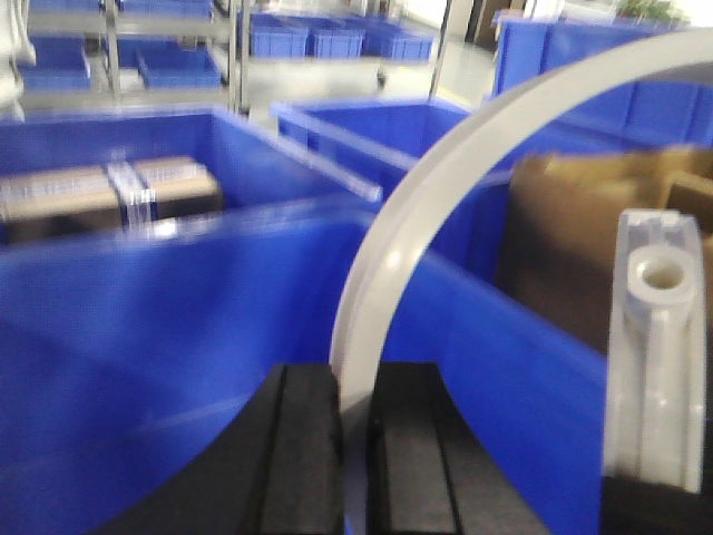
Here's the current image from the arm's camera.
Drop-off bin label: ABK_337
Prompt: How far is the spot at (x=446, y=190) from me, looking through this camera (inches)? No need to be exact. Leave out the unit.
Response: 4

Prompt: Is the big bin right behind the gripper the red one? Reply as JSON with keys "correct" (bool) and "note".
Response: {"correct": false, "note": "The big bin behind the gripper is blue, not red."}

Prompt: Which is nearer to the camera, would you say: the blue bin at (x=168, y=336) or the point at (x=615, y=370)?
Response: point at (x=615, y=370)

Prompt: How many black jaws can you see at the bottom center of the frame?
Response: Two jaws

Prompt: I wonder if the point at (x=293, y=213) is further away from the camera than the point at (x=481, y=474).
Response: Yes

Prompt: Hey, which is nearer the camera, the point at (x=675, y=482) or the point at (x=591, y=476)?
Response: point at (x=675, y=482)

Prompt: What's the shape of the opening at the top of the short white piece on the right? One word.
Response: Round

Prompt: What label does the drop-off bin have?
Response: It's ABK_337

